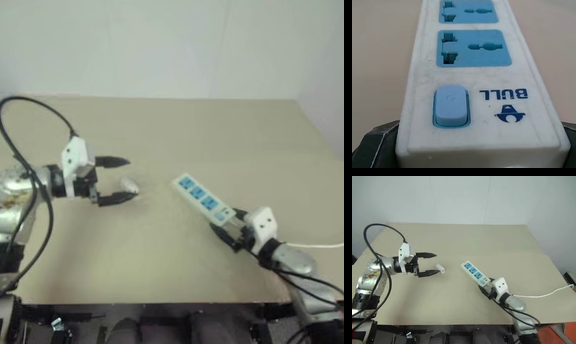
Operator: What's the distance to the strip at (477,89) from the camera position?
A: 6.7 inches
B: 3.7 inches
C: 2.1 inches
D: 11.9 inches
Robot: B
Operator: Could you estimate how far point (468,122) is from the camera?
A: 0.7 inches
B: 3.2 inches
C: 1.5 inches
Robot: B
Operator: Roughly how far is point (496,17) from the strip at (477,89) in the actual scene?
A: 2.6 inches
B: 1.4 inches
C: 4.7 inches
Robot: A
Operator: Which has the larger distance to the camera, point (413,72) or point (383,132)?
A: point (413,72)
B: point (383,132)
Robot: A
Operator: depth of point (496,17)
A: 2.9 inches
B: 5.7 inches
Robot: B
Operator: Checking: how far is point (383,132) from point (402,156)?
Robot: 0.4 inches.
Operator: Depth of point (402,156) from the viewer?
A: 2.8 inches
B: 6.2 inches
C: 13.7 inches
D: 1.3 inches
Robot: A
